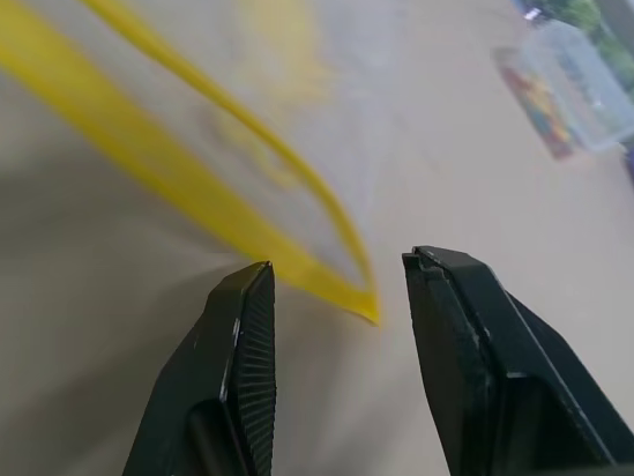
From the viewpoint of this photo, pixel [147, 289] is 9.3 centimetres away.
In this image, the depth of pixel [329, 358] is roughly 11.0 centimetres.
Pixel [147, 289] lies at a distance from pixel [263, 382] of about 3.4 centimetres.
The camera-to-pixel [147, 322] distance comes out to 9.0 centimetres.
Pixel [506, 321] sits 6.5 centimetres from the camera.
